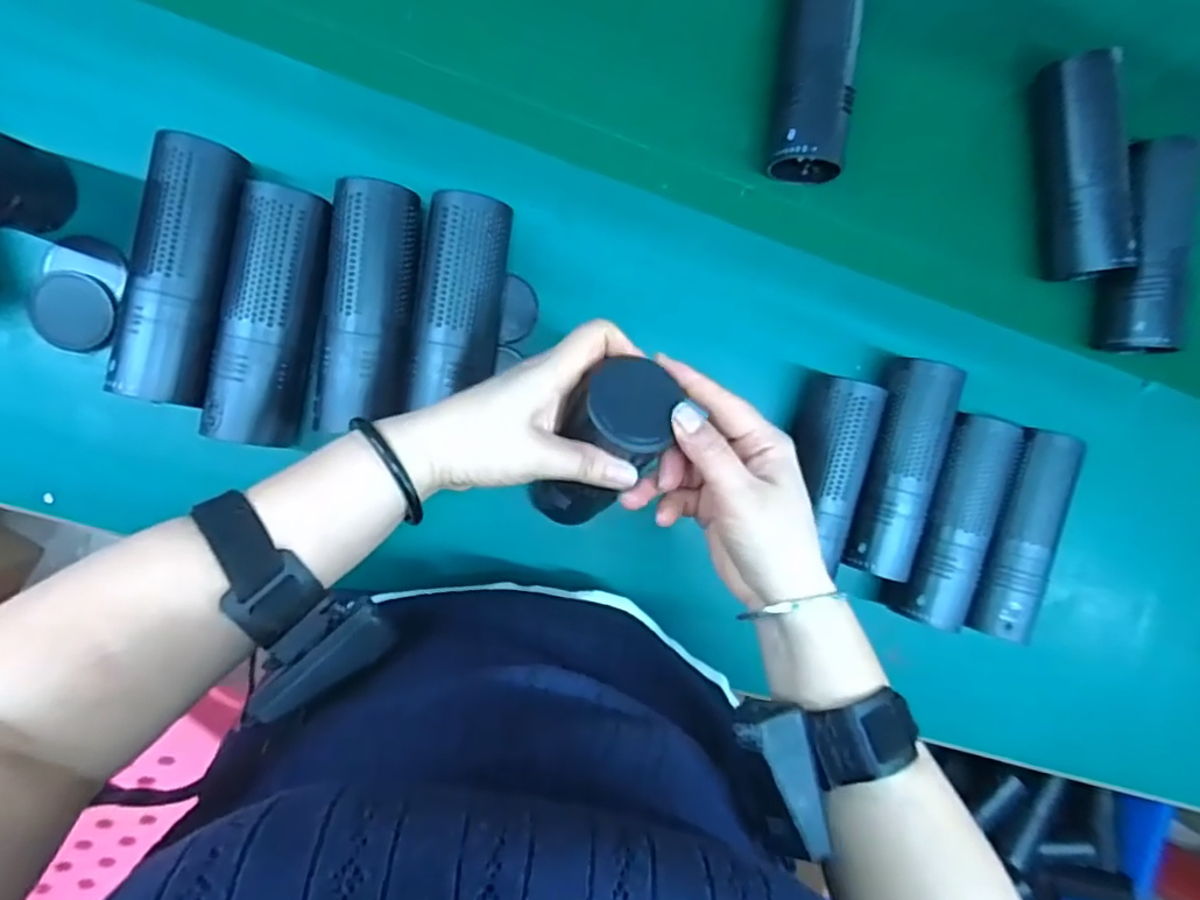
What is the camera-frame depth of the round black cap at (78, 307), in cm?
45.4
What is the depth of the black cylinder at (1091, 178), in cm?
53.0
